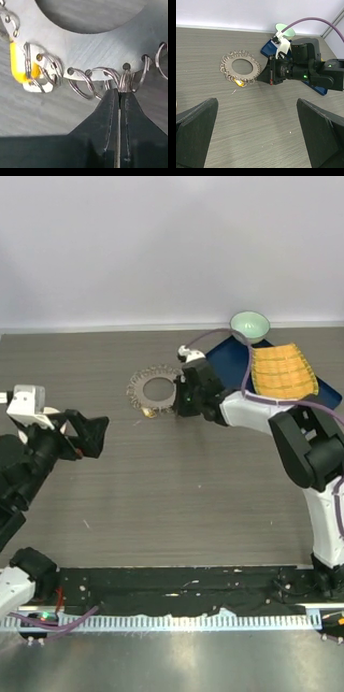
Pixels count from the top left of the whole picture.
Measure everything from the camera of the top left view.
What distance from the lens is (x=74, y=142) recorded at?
3.7 centimetres

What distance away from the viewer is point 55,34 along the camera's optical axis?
165 millimetres

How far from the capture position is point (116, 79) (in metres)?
0.151

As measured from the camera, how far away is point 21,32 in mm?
174

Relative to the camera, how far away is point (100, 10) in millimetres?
159

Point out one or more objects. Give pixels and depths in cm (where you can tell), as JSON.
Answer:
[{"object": "keyring", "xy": [112, 53]}, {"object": "yellow tag", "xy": [16, 64], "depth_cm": 17.8}]

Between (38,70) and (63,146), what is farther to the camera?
(38,70)

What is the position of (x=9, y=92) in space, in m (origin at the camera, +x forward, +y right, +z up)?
(0.195, -0.050, -0.005)

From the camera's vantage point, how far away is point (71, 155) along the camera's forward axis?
1.40 inches

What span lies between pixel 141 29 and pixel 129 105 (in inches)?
1.96

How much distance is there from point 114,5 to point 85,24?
0.021 metres

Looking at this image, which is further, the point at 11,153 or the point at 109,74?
the point at 109,74

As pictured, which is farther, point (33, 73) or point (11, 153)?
point (33, 73)

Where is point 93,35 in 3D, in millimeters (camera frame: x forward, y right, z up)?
(155, 6, 28)

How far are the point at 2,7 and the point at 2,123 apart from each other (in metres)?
0.079

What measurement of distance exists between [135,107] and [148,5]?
0.060 metres

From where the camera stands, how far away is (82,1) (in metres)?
0.164

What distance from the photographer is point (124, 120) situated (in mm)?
99
